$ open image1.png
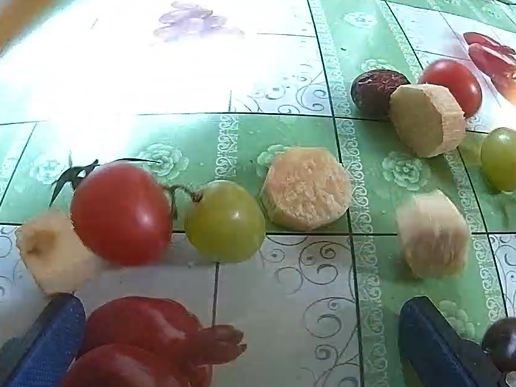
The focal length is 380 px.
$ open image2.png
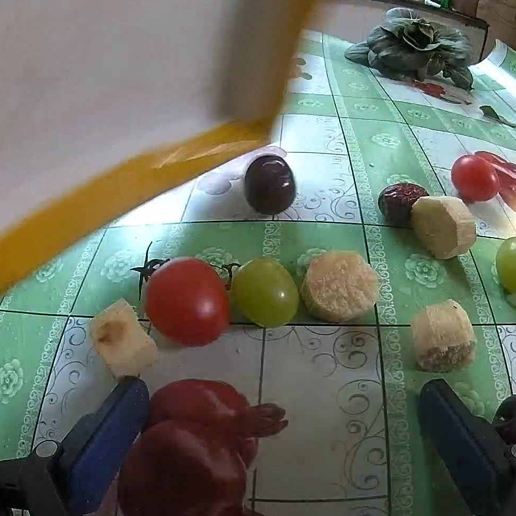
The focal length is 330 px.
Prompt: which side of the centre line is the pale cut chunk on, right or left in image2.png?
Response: Right.

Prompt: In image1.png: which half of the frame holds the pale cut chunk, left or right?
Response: Left.

